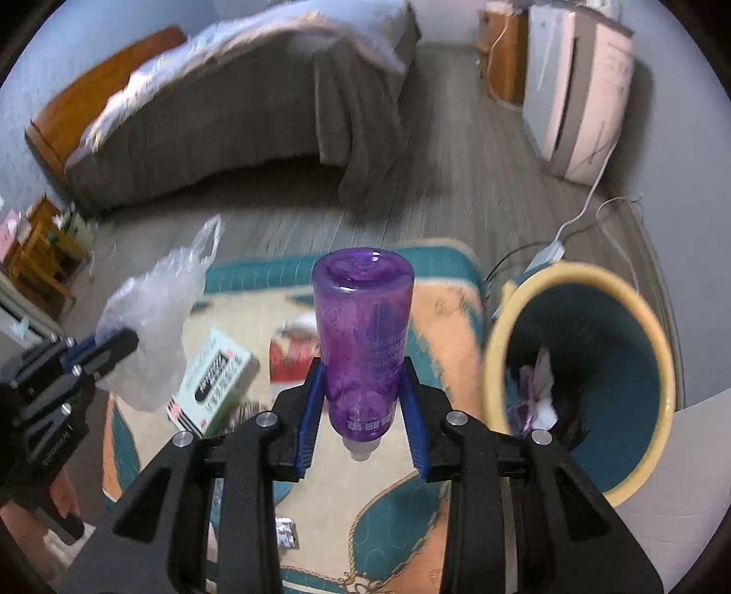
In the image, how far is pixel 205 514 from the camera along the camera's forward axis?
0.05 m

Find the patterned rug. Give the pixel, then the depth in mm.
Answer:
(438, 320), 274 mm

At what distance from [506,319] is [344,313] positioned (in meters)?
0.20

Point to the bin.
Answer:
[648,328]

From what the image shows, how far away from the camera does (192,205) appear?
907mm

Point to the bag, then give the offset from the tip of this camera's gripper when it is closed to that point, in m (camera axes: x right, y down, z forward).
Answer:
(150,320), offset (-0.129, -0.024, 0.006)

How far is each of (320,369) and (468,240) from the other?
1.973 ft

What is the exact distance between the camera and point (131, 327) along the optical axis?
0.428 ft

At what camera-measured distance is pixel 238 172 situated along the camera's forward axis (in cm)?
95.0

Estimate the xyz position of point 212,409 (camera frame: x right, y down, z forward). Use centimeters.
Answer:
(-16.0, 11.8, 25.3)

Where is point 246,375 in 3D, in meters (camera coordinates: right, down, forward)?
(-0.126, 0.083, 0.279)

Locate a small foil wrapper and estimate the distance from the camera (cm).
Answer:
(285,534), 18.4 cm

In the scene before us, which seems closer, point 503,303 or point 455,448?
point 455,448

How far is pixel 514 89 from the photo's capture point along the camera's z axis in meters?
0.93

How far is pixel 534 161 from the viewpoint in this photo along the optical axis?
2.445 feet

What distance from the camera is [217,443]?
68 mm

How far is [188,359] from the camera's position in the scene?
1.016ft

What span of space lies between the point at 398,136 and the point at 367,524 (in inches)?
32.31

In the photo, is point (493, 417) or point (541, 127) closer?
point (493, 417)

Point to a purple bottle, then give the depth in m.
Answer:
(362, 338), 0.083 m

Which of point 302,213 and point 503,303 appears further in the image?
point 302,213

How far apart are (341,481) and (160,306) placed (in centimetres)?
20.6
